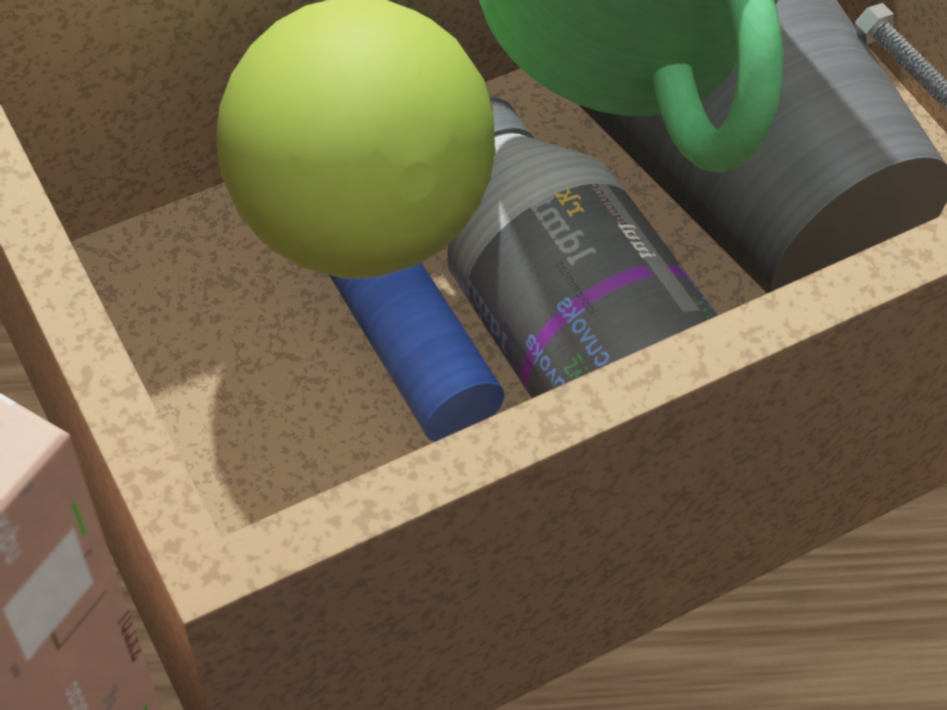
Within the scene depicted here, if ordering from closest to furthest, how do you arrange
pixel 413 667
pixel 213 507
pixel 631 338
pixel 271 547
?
pixel 271 547 < pixel 413 667 < pixel 631 338 < pixel 213 507

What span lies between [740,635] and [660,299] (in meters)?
0.090

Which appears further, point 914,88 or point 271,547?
point 914,88

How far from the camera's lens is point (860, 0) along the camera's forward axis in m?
0.558

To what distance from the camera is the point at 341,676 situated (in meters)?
0.372

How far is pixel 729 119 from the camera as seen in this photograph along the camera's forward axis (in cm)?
38.8

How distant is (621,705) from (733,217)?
0.434 feet

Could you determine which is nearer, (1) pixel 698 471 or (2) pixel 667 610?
(1) pixel 698 471

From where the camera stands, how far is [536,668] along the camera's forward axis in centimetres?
42.9

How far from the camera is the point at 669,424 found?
1.167ft

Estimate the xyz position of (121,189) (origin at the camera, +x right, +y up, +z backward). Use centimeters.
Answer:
(-10.3, 4.9, -50.6)

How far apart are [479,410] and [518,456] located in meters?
0.132

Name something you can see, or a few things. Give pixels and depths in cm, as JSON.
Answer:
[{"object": "cylinder", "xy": [424, 349], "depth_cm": 46.5}]

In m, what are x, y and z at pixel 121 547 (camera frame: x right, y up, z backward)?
(-0.082, -0.045, -0.402)

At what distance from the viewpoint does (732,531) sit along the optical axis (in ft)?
1.386

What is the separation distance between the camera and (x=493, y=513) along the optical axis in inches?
13.66

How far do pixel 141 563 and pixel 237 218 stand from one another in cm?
17.9

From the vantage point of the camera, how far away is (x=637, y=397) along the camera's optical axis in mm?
347
